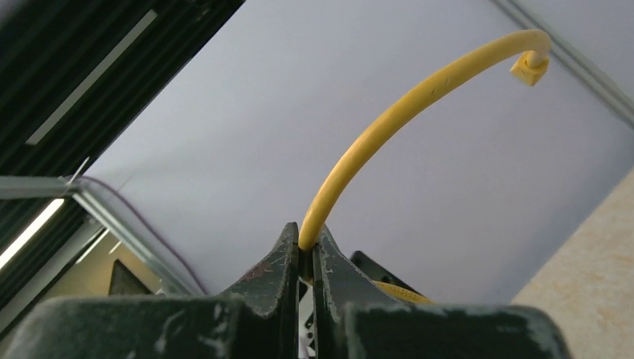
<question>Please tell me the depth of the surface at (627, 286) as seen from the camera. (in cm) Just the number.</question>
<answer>56</answer>
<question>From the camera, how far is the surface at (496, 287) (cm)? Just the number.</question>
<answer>82</answer>
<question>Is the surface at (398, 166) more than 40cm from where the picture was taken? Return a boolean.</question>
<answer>true</answer>
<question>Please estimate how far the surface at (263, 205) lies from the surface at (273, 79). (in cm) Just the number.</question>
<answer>30</answer>
